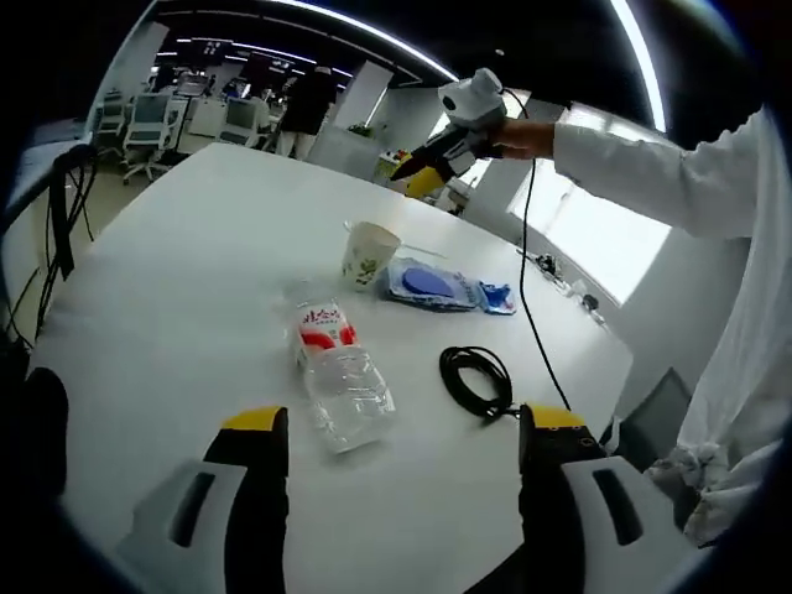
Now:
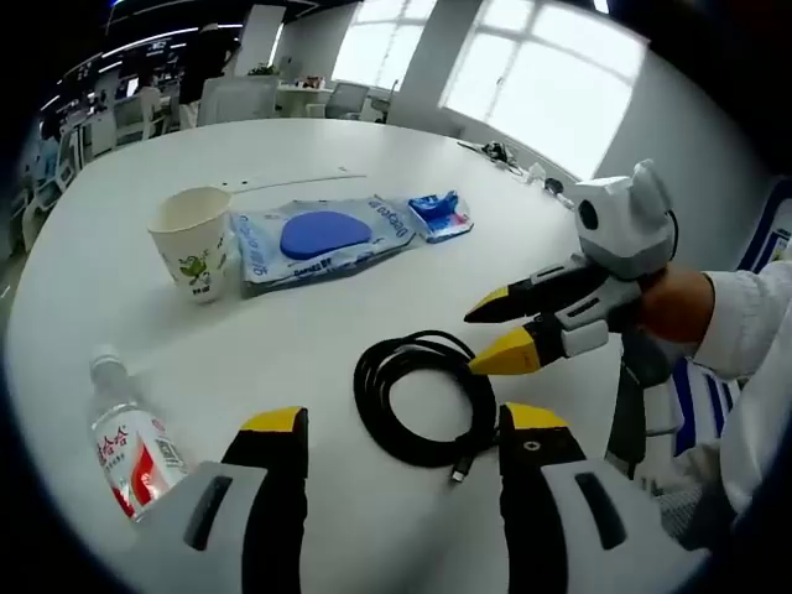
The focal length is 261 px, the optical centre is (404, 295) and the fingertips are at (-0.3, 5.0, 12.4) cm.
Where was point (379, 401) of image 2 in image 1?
[454, 371]
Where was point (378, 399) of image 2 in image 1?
[453, 370]
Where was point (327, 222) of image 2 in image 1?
[429, 278]
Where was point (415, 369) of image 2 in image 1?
[471, 367]
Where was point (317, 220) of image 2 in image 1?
[424, 275]
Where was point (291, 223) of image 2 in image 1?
[409, 270]
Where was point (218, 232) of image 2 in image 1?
[387, 255]
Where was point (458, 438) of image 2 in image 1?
[492, 400]
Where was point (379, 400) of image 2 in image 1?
[454, 371]
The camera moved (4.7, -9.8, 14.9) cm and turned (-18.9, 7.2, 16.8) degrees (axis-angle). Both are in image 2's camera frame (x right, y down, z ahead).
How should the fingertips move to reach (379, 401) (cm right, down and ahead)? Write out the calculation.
Same point in image 1: (454, 371)
Lens distortion: small
With the camera's turn undone = (454, 371) rotated by (18.9, -7.2, -16.8) degrees = (426, 271)
Parallax in y = 271 − 401 = -130 px
Pixels from centre = 271 − 295 = -24 px
Depth = (focal length × move down − pixels from centre × move ahead) / parallax = (261 × (-9.8) − (-24) × 14.9) / (-130) = (-2557.8 − (-357.6)) / (-130) = -2200.2 / (-130) = 16.9 cm
Right of the camera ≈ -1.7 cm
Down from the camera ≈ 7.3 cm
Offset = (right, down, depth) − fingertips = (-1.7, 7.3, 16.9) − (-0.3, 5.0, 12.4) = (-1.4, 2.3, 4.5) cm
Between the fingers? no
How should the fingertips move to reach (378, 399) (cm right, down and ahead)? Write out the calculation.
Same point in image 1: (453, 370)
Lens distortion: small
With the camera's turn undone = (453, 370) rotated by (18.9, -7.2, -16.8) degrees = (425, 271)
Parallax in y = 271 − 399 = -128 px
Pixels from centre = 271 − 295 = -24 px
Depth = (focal length × move down − pixels from centre × move ahead) / parallax = (261 × (-9.8) − (-24) × 14.9) / (-128) = (-2557.8 − (-357.6)) / (-128) = -2200.2 / (-128) = 17.2 cm
Right of the camera ≈ -1.8 cm
Down from the camera ≈ 7.3 cm
Offset = (right, down, depth) − fingertips = (-1.8, 7.3, 17.2) − (-0.3, 5.0, 12.4) = (-1.5, 2.3, 4.8) cm
Between the fingers? no
